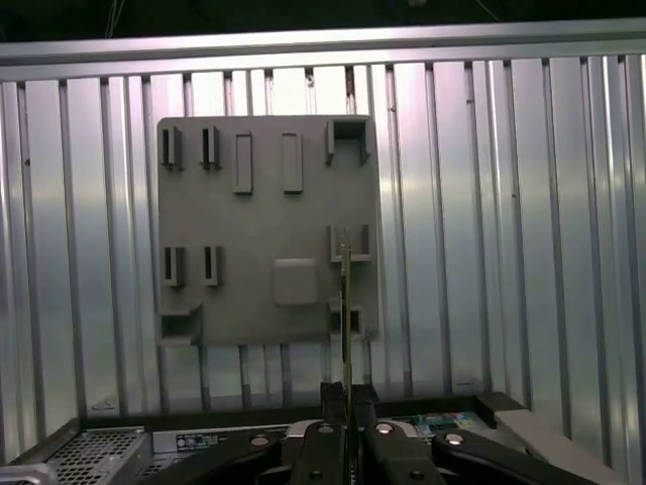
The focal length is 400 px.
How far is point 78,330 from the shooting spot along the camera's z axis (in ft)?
1.255

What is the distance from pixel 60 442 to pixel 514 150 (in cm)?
50.3

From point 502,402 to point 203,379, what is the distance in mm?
281

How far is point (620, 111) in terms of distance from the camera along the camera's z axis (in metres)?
0.402

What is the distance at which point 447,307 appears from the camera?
0.395 meters

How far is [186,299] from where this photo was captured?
0.378 m

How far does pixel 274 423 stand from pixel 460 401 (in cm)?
17.7

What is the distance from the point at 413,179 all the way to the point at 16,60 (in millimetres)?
401

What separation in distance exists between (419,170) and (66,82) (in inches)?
14.10

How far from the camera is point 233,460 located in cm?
9.9

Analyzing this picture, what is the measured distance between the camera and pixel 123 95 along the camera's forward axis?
0.387 meters

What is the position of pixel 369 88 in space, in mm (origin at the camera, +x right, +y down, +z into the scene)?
(47, -158, 397)

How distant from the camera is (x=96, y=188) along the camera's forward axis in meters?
0.384

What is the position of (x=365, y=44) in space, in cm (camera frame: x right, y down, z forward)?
(4.3, -20.3, 39.7)

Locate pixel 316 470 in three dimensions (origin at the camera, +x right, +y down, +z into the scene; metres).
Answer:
(-0.001, 0.052, 0.093)

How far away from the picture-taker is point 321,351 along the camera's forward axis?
390 millimetres

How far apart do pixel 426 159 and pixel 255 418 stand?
29.8 centimetres

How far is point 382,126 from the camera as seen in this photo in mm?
394
